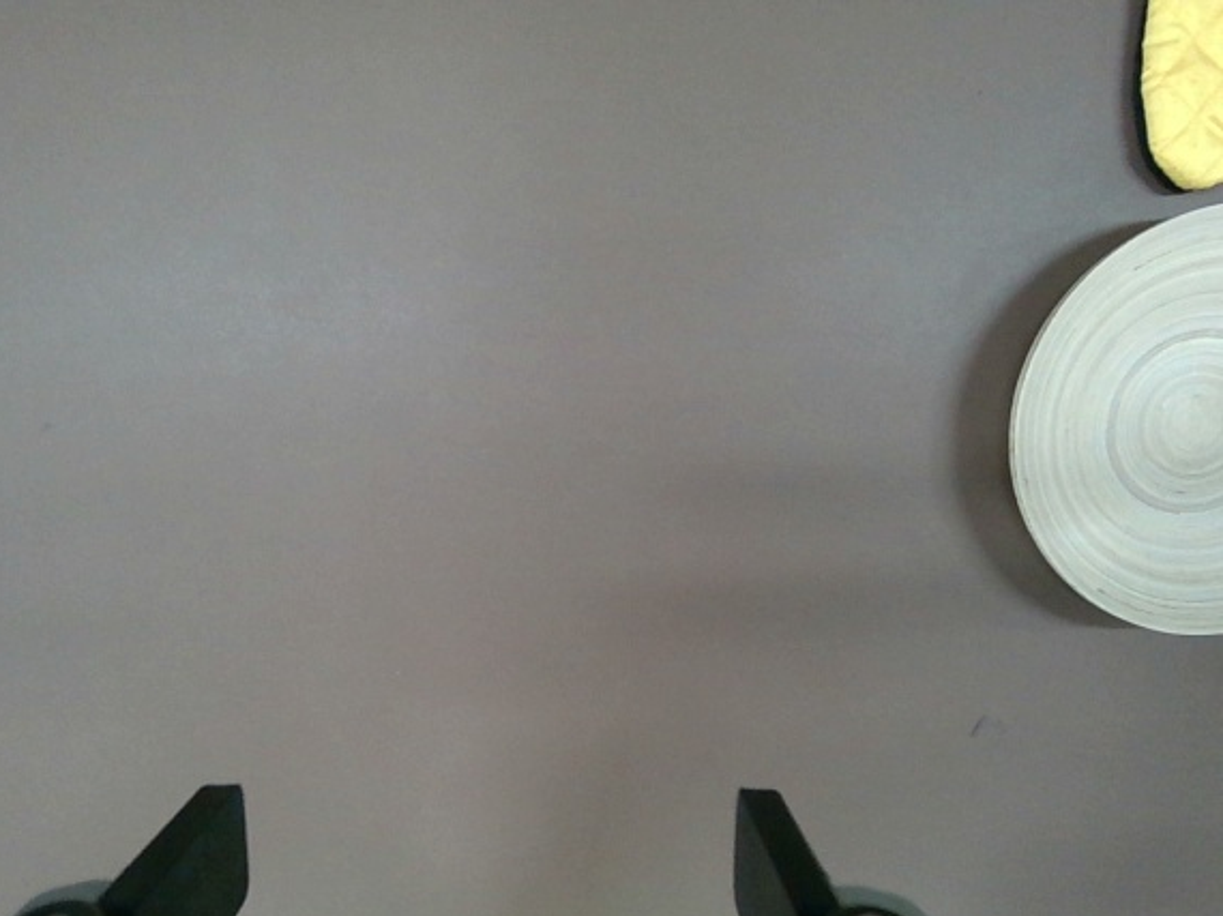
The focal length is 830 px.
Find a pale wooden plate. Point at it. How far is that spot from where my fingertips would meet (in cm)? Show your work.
Where the fingertips would meet: pixel (491, 838), depth ≈ 16.4 cm
Pale wooden plate: pixel (1138, 419), depth ≈ 59.4 cm
Forward = object depth − fingertip depth = 59.4 − 16.4 = 43.0 cm
Right of the fingertips ≈ 43.9 cm
Down from the fingertips ≈ -13.8 cm
Straight-line distance = √(forward² + right² + down²) = √(43.0² + 43.9² + (-13.8)²) = 63.0 cm
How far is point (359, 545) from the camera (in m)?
0.63
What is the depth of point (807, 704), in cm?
65.4
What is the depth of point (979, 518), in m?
0.63
